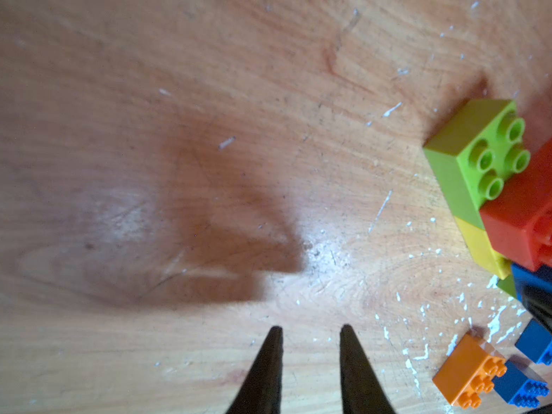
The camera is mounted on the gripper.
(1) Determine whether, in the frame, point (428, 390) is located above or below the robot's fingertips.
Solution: below
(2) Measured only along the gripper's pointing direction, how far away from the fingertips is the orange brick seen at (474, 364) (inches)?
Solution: 1.8 in
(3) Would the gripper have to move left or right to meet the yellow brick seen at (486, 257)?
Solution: right
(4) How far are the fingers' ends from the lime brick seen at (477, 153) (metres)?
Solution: 0.099 m
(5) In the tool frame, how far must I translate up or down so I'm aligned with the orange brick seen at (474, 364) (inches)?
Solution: 3.6 in down
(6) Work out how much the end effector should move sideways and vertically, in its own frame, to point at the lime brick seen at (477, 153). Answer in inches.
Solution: 2.7 in right, 2.4 in up
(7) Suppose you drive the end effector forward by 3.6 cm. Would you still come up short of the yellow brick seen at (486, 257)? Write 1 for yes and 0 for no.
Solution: 1
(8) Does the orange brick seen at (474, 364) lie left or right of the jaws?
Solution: right
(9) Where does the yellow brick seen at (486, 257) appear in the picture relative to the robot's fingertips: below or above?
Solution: above
